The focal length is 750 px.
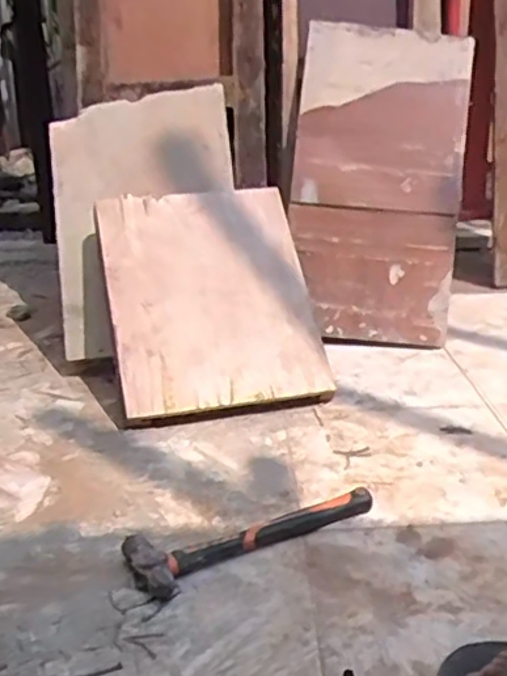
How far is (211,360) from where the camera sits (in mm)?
1398

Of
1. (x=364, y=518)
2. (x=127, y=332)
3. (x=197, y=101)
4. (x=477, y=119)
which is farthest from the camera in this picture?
(x=477, y=119)

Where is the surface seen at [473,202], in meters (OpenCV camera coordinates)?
(0.682, -0.419, 2.311)

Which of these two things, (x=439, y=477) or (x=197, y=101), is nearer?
(x=439, y=477)

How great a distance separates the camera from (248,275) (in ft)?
4.984

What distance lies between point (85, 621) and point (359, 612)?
330 mm

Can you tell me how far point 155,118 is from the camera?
5.295 feet

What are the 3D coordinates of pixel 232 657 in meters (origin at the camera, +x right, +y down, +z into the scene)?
(-0.023, 0.358, 0.829)

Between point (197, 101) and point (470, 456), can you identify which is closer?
point (470, 456)

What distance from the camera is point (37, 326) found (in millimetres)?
1815

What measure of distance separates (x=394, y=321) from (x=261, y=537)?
2.811ft

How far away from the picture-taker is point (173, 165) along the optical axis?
161.9 cm

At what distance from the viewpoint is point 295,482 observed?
1.187m

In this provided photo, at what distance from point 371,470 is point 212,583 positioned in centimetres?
36.8

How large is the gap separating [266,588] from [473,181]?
1676 millimetres

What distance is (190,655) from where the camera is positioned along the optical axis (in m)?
0.832

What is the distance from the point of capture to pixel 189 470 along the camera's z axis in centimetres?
121.6

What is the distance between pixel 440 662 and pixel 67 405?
85.4 centimetres

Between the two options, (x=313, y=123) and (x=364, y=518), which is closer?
(x=364, y=518)

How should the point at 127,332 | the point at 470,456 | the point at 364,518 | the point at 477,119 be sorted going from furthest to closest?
the point at 477,119 → the point at 127,332 → the point at 470,456 → the point at 364,518

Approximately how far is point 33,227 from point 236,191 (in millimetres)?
1146

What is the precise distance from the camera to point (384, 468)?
1.217m

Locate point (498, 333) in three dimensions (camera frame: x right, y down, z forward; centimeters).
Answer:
(60.8, -1.1, 184.0)
